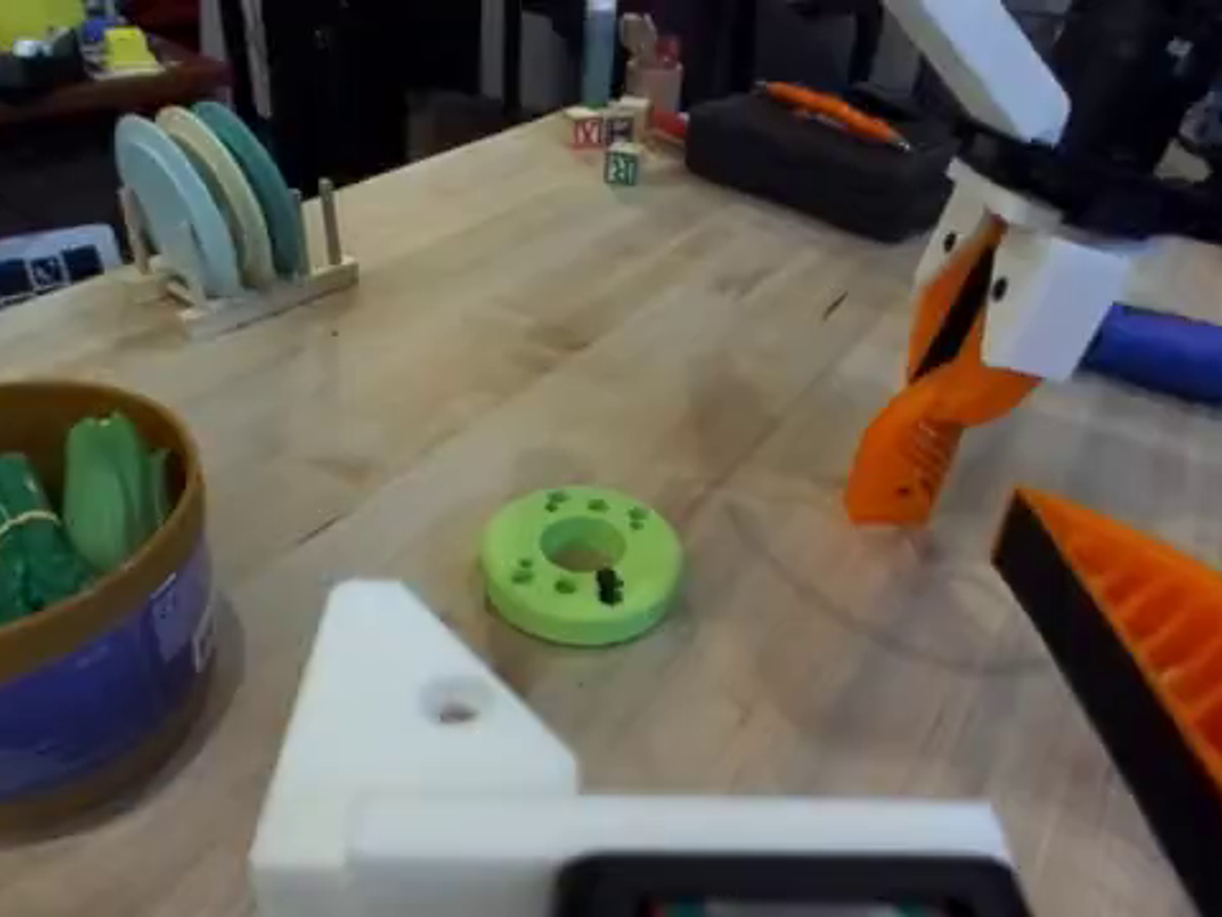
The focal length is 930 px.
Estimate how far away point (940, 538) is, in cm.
45.8
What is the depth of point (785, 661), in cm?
38.6
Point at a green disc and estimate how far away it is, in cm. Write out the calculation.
Pixel: (579, 546)
Endpoints: (482, 566), (681, 566)
Size in pixels = 681 − 482 = 199 px
Physical size ≈ 8.5 cm
Distance from the camera = focal length × physical size / size in pixels = 930 × 8.5 / 199 = 39.7 cm
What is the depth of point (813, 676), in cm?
38.1
